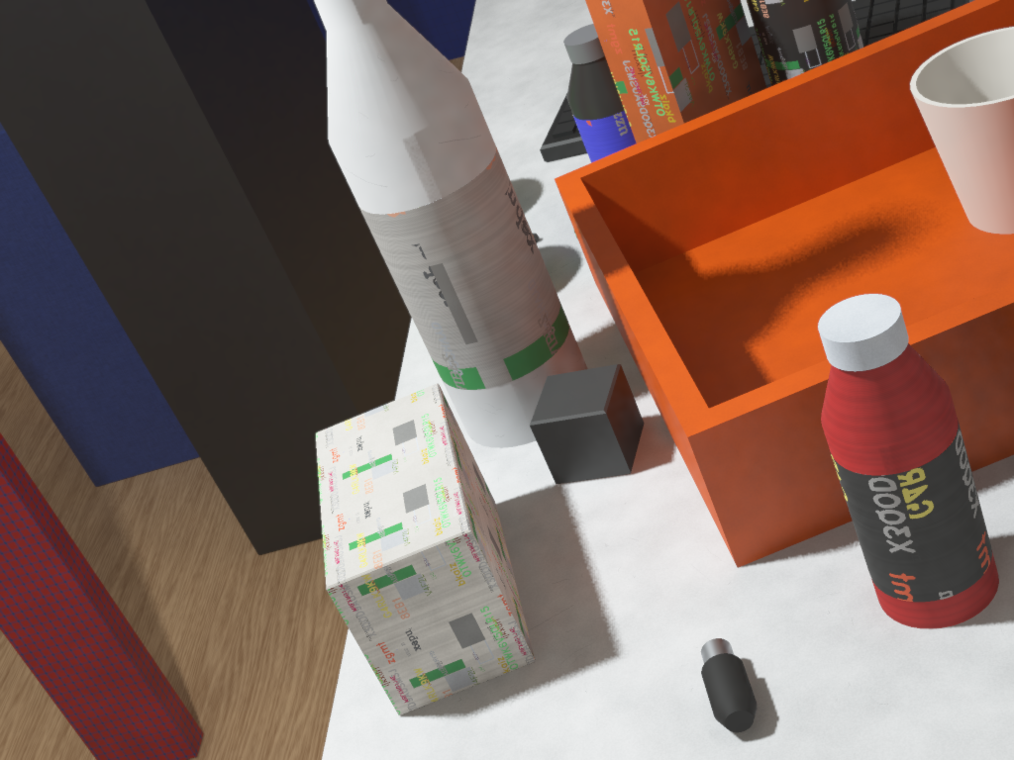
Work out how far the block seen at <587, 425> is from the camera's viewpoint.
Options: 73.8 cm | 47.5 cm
73.8 cm
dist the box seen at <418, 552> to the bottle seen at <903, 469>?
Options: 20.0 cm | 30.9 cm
20.0 cm
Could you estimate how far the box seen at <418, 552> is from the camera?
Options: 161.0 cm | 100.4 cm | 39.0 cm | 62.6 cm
62.6 cm
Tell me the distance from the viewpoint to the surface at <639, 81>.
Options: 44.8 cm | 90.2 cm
90.2 cm
